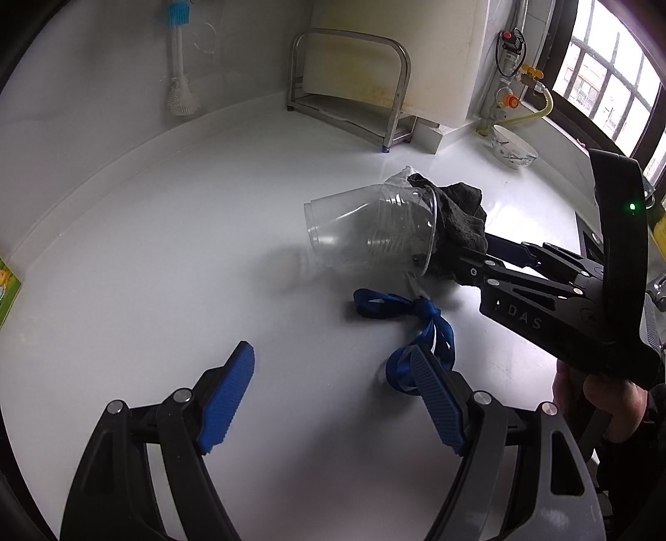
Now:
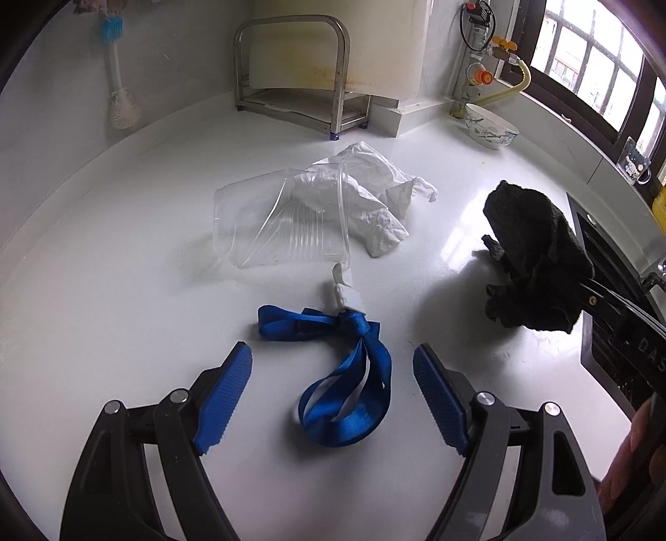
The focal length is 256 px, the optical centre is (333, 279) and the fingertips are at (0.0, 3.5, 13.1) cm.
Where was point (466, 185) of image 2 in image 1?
[493, 202]
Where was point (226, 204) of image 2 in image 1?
[321, 214]
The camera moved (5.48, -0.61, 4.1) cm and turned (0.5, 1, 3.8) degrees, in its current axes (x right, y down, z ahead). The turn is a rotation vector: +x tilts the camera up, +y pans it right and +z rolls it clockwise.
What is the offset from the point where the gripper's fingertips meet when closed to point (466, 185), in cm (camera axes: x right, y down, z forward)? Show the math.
Match in image 1: (493, 202)
Lens distortion: too large to triangulate
Depth ≈ 27.1 cm
Right of the camera ≈ 16.6 cm
Down from the camera ≈ -11.6 cm
From the fingertips = (right, down, depth) − fingertips = (16.6, -11.6, 27.1) − (0.0, 3.5, 13.1) = (16.6, -15.1, 14.0) cm
Would the fingertips close on that exact spot? no
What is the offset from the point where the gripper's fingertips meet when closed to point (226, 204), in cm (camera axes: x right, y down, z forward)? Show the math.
Match in image 1: (321, 214)
Lens distortion: too large to triangulate
Depth ≈ 15.3 cm
Right of the camera ≈ -7.1 cm
Down from the camera ≈ -4.9 cm
From the fingertips = (right, down, depth) − fingertips = (-7.1, -4.9, 15.3) − (0.0, 3.5, 13.1) = (-7.1, -8.4, 2.2) cm
Would the fingertips close on that exact spot? no
